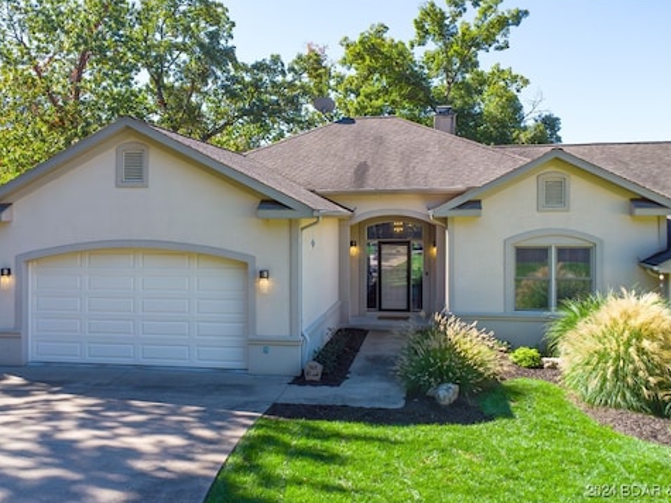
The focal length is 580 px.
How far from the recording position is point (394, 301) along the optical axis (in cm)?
1786

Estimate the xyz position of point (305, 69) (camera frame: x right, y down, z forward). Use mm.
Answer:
(-1690, -10249, 32775)

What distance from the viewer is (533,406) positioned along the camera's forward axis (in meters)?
8.96

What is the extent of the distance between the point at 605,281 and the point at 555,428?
6258mm

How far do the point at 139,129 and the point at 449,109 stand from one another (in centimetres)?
1206

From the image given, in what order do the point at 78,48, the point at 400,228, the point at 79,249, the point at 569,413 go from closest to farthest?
the point at 569,413 → the point at 79,249 → the point at 400,228 → the point at 78,48

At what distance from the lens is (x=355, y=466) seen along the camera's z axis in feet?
21.4

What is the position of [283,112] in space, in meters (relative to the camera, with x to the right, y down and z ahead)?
(-2.55, -6.77, 28.18)

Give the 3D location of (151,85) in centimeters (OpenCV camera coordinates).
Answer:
(-878, -793, 2734)

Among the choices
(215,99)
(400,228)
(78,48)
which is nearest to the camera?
(400,228)

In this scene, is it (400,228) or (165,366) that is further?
(400,228)

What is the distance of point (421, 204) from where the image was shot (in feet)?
50.2

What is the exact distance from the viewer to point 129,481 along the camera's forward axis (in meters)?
6.08

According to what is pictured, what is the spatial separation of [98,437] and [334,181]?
9676 mm

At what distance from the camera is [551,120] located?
122ft

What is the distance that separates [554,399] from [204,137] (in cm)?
2281

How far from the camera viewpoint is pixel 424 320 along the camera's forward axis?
15.8 m

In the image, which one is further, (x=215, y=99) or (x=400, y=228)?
(x=215, y=99)

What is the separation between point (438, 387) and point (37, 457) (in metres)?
5.67

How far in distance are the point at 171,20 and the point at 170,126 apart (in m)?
4.77

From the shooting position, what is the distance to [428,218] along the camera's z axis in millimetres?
15121

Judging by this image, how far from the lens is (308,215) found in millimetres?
10355

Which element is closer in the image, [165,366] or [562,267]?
[165,366]
